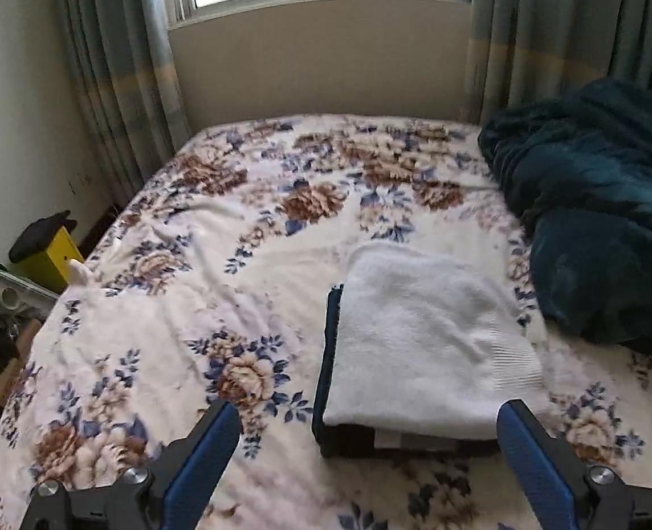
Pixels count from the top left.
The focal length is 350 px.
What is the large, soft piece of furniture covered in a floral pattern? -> A bed
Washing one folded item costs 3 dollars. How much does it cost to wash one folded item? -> 3 dollars
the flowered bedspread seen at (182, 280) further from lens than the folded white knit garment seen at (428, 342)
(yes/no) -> yes
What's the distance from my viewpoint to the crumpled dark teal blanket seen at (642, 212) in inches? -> The camera is 16.0 in from the crumpled dark teal blanket seen at (642, 212).
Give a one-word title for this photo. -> Bedroom
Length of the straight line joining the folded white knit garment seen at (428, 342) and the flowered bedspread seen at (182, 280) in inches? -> About 19.7 in, straight-line.
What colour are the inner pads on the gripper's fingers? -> Dark blue
